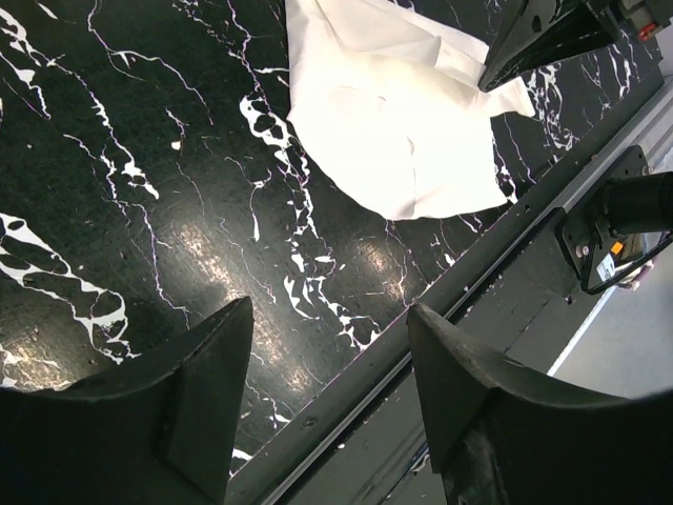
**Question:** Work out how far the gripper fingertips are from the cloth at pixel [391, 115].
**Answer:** around 0.235 m

